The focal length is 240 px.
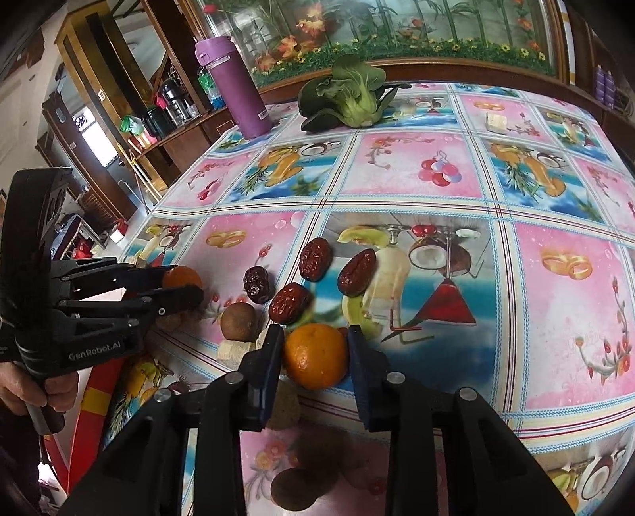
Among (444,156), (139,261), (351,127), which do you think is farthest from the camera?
(351,127)

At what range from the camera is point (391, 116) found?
290mm

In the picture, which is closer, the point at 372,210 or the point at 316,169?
the point at 372,210

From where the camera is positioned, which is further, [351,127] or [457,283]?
[351,127]

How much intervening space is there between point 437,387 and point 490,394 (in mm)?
30

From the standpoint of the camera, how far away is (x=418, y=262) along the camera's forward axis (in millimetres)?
143

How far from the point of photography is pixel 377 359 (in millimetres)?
91

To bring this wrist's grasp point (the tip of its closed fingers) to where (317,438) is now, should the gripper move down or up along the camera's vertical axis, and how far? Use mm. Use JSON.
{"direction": "down", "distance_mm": 48}

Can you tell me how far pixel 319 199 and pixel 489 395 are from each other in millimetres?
195

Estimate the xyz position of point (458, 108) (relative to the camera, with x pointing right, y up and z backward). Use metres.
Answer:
(0.214, 0.236, -0.258)

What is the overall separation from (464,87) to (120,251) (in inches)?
125.67

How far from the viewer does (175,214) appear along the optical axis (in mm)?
304

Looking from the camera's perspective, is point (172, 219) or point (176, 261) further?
point (172, 219)

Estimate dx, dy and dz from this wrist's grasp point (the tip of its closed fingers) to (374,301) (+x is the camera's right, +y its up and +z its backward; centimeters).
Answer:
(3.3, 1.7, -0.9)

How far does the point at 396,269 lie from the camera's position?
0.480 feet

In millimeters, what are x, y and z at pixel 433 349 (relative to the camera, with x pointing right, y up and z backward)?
(61, -42, -111)

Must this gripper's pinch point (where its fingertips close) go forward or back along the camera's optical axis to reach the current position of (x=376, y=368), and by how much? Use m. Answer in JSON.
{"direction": "back", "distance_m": 0.044}

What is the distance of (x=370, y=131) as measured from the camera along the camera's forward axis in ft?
0.886

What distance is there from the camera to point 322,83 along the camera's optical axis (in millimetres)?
234

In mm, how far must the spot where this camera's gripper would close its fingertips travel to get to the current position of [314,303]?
26

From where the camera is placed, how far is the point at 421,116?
0.880 ft

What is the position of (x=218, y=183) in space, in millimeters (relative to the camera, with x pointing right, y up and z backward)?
(-136, 121, -316)

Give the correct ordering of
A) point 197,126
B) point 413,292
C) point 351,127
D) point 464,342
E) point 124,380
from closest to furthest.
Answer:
point 464,342 < point 413,292 < point 124,380 < point 351,127 < point 197,126

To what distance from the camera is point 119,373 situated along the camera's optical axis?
15.1cm

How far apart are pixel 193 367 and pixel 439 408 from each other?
15.4 cm

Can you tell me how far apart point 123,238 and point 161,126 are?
1.980 meters

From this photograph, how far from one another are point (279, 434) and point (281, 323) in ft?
0.213
